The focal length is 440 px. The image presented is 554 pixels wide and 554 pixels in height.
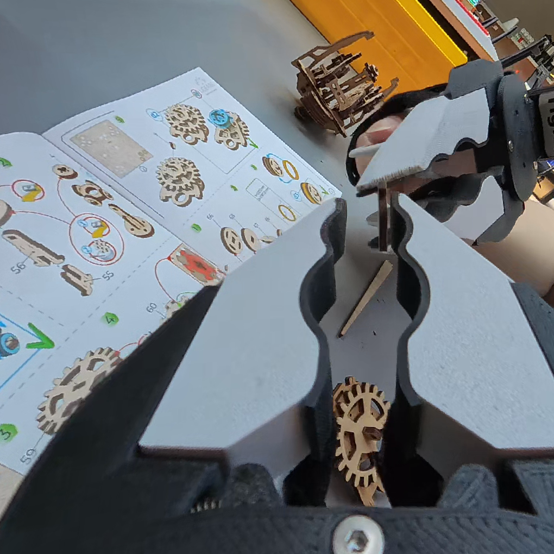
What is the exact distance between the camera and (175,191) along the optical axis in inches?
9.54

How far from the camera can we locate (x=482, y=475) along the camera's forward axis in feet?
0.188

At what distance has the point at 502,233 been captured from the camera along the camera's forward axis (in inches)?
8.53

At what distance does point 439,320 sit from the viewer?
3.22 inches

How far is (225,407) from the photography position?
0.075m

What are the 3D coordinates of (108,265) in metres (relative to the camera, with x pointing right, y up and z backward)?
(-0.060, 0.006, -0.185)

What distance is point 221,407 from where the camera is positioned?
76 mm

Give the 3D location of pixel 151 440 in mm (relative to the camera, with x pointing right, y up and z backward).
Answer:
(-17, -24, -73)

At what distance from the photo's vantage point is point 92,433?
0.251 ft

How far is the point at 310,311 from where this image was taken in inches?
3.79

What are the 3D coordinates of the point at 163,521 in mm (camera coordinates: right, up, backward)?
(-13, -30, -63)

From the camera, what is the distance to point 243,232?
0.839ft
